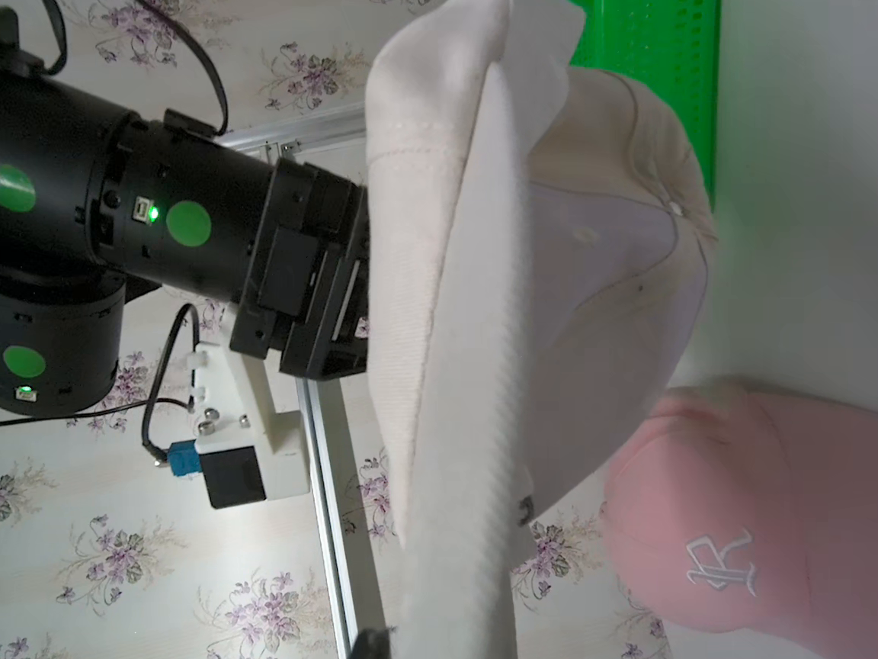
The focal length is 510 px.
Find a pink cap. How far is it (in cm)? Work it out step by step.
Location: (787, 513)
Edge pixels: (788, 638), (873, 414)
Apparent span = sqrt((873 - 788)^2 + (638 - 414)^2) = 240 px
Physical span: about 14.5 cm
Distance = focal length * physical span / apparent span = 510 * 14.5 / 240 = 30.8 cm
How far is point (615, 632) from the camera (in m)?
0.652
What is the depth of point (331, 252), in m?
0.171
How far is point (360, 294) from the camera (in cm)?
18.5
